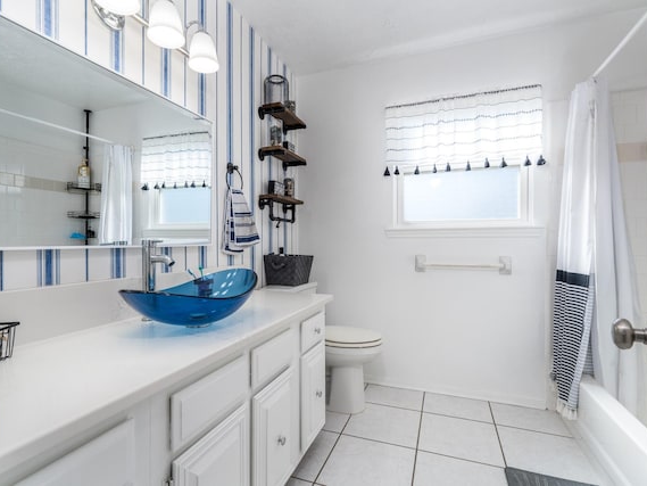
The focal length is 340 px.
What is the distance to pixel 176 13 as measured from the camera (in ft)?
4.38

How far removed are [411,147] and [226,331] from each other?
1.95m

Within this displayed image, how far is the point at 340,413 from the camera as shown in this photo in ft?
7.06

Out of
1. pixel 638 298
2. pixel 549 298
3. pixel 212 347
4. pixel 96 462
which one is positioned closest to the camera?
pixel 96 462

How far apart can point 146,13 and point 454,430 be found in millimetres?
2579

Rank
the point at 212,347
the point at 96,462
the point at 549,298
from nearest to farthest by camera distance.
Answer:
the point at 96,462
the point at 212,347
the point at 549,298

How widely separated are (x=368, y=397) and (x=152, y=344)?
1783mm

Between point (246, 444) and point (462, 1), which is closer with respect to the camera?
point (246, 444)

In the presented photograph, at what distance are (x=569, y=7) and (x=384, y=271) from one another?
1967 millimetres

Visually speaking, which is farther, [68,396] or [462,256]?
[462,256]

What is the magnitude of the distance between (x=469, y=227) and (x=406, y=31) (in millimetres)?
1369

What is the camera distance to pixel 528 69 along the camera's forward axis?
224 centimetres

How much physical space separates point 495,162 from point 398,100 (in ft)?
2.70

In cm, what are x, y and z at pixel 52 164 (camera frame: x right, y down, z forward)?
(-86, -25, 106)

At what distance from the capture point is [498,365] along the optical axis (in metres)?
2.30

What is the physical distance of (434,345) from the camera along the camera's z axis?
8.04ft

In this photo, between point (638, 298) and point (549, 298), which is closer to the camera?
point (638, 298)

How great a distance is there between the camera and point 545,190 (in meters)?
2.20

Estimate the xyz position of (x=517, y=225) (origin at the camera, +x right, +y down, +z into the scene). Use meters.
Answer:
(1.27, -0.11, 2.24)

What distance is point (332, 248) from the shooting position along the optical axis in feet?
8.89

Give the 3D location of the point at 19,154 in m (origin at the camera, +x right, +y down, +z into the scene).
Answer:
(-0.89, -0.26, 0.97)

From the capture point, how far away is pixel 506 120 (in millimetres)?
2248

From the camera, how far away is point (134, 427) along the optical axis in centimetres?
72
